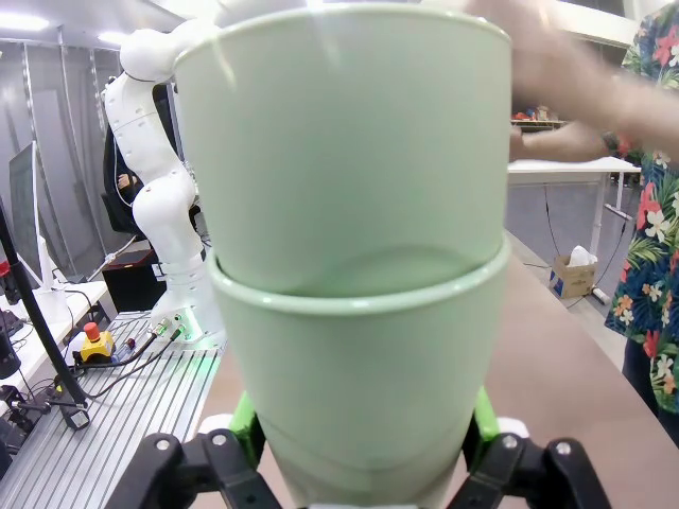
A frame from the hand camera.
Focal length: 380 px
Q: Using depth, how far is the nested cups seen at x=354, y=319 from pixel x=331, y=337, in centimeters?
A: 0.6 centimeters.
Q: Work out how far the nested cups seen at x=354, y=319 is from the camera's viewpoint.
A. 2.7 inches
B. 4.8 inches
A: A.
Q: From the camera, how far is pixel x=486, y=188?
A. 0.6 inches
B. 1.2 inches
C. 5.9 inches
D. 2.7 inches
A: D.
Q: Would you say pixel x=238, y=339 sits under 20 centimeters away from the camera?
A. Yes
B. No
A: A.
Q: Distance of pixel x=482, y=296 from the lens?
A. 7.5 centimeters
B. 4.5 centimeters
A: A.
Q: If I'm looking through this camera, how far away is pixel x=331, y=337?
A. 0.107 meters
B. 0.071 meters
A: B.
